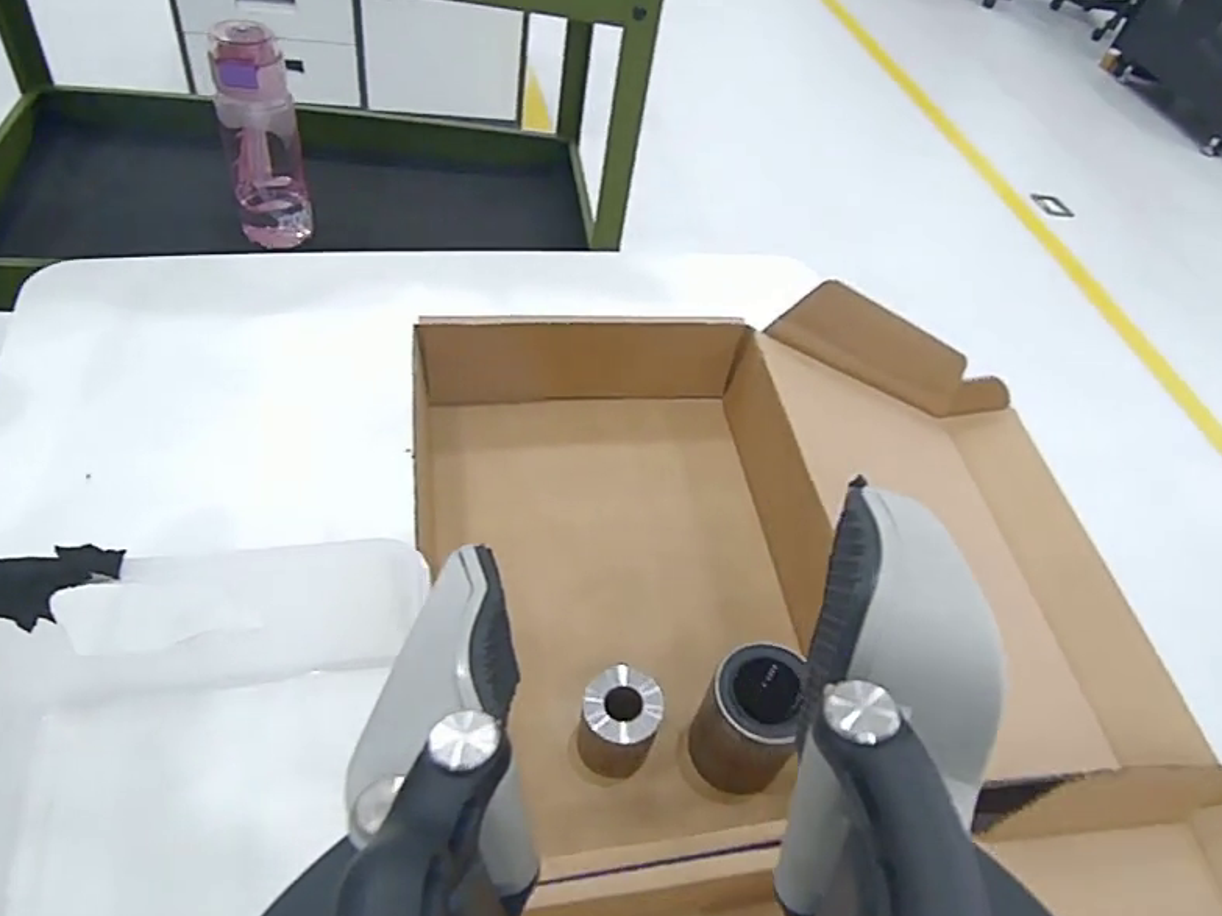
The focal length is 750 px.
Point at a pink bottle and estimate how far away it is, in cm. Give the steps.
Pixel: (255, 102)
Opposite edges: (223, 142), (298, 126)
Span in pixels = sqrt((298 - 223)^2 + (142 - 126)^2) = 77 px
True span ≈ 7.7 cm
Depth = focal length * true span / span in pixels = 750 * 7.7 / 77 = 75.0 cm
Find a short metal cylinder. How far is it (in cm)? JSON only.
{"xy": [746, 726], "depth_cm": 33.0}
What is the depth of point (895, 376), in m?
0.56
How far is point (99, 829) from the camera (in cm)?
32.4
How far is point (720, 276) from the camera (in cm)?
62.9
